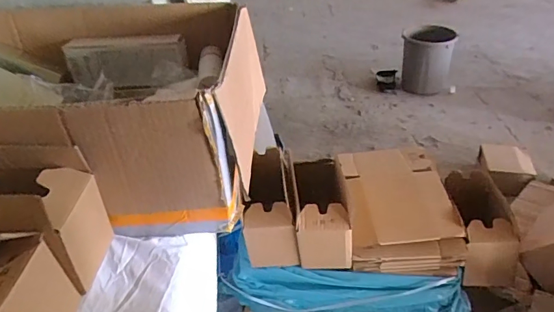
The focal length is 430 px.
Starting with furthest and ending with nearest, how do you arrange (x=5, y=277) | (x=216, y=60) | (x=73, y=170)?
(x=216, y=60) → (x=73, y=170) → (x=5, y=277)

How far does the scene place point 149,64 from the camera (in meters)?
0.74

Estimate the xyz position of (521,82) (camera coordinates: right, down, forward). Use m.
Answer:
(1.329, -0.402, 2.354)

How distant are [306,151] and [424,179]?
3.071 feet

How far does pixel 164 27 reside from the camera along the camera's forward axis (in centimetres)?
77.1

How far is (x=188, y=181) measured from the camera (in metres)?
0.54

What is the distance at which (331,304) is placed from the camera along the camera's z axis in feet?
2.70

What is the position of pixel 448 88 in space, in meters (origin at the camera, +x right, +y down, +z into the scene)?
(0.876, -0.346, 2.203)

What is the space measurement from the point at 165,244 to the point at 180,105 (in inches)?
8.66

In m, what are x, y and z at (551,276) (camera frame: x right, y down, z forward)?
(0.504, 0.221, 0.793)

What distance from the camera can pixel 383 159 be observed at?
0.94 m

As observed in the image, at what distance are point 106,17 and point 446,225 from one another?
0.72m

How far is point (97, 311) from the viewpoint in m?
0.50

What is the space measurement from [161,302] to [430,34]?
1990mm

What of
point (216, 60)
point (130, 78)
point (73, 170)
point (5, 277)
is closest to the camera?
point (5, 277)

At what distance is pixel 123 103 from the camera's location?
1.515 feet

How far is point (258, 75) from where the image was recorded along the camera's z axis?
2.409 feet

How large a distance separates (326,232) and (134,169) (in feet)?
1.22

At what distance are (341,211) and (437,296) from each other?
0.25 meters

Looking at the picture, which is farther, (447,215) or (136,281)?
(447,215)

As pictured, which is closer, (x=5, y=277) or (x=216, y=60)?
(x=5, y=277)

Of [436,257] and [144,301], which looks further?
[436,257]

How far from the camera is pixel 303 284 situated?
83.5 centimetres
